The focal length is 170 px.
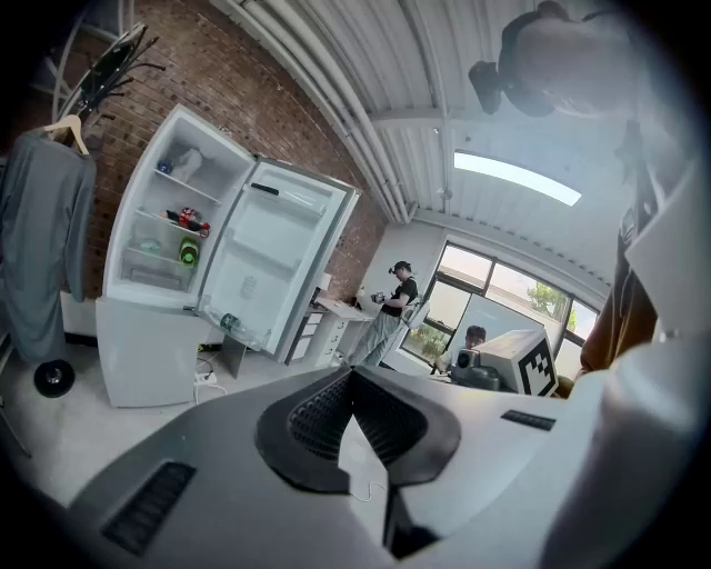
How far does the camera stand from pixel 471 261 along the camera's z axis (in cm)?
261.4

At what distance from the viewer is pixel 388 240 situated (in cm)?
306.0

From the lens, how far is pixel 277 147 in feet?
3.635

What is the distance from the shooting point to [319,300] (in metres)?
2.037

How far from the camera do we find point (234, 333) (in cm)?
56.8

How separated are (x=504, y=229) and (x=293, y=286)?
3.265 m

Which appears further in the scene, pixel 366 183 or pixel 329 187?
pixel 366 183

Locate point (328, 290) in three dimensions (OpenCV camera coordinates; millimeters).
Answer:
(-349, 97, 2360)

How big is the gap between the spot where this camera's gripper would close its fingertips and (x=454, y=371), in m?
0.129

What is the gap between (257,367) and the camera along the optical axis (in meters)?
1.414

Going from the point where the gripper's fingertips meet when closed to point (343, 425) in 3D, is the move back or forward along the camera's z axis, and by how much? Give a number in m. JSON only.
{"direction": "back", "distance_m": 0.020}

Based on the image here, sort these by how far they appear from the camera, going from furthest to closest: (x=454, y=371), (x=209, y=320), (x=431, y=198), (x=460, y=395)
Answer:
(x=431, y=198) → (x=209, y=320) → (x=454, y=371) → (x=460, y=395)

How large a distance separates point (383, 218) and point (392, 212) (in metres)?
0.205

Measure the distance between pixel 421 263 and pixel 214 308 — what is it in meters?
2.854

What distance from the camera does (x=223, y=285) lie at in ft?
2.048

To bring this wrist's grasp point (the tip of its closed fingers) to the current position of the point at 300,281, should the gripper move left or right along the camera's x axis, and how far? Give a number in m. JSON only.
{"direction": "left", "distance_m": 0.210}

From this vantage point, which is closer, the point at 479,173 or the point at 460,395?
the point at 460,395

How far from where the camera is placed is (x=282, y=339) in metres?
0.646

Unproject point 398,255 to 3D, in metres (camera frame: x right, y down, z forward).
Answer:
(0.821, -0.521, 2.948)

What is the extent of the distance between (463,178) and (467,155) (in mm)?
822

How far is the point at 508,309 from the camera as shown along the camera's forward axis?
1.934m

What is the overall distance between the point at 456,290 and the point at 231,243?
3083 mm

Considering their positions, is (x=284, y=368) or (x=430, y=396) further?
(x=284, y=368)

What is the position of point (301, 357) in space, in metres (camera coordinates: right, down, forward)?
(-0.616, 0.887, 1.880)

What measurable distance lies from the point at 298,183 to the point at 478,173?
2130 mm

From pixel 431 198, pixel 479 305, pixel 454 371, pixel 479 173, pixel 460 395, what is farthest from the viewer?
pixel 431 198

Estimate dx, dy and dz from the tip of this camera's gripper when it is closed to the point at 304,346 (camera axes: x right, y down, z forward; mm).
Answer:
(-569, 680, 1751)
